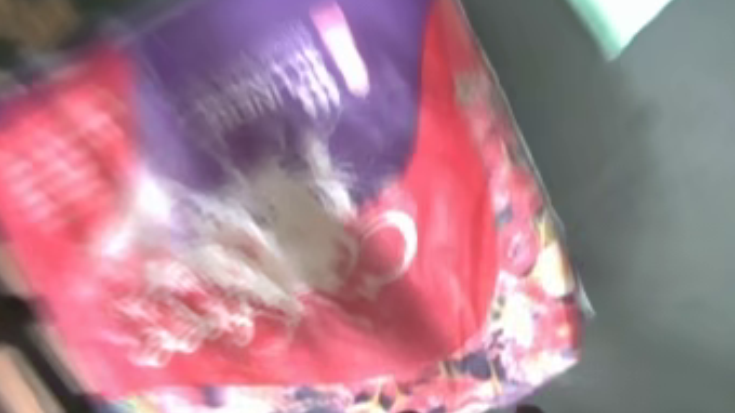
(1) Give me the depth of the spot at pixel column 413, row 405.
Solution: 0.17 metres
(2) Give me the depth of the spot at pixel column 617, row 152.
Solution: 0.20 metres
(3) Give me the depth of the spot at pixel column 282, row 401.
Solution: 0.17 metres
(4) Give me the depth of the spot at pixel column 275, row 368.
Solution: 0.17 metres
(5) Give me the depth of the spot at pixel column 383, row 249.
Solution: 0.16 metres
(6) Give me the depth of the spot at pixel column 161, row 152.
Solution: 0.17 metres
